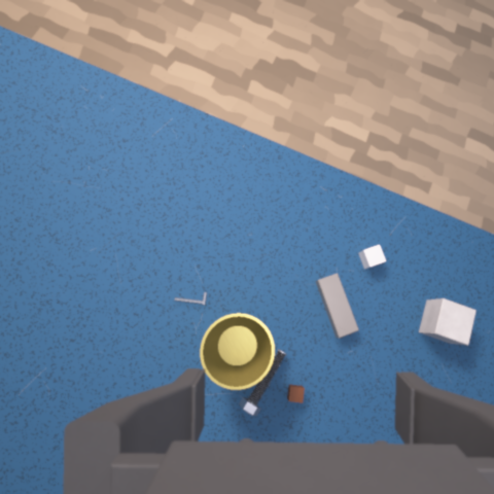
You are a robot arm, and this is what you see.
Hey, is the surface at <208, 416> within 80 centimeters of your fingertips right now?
Yes
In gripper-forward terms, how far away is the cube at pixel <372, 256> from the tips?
40.1 centimeters
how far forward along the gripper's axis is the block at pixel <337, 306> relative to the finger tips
38.5 centimeters
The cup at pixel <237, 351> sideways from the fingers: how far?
Left by 6.6 centimeters
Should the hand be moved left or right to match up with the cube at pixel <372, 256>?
Right
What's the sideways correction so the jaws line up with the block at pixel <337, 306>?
Right by 7.3 centimeters
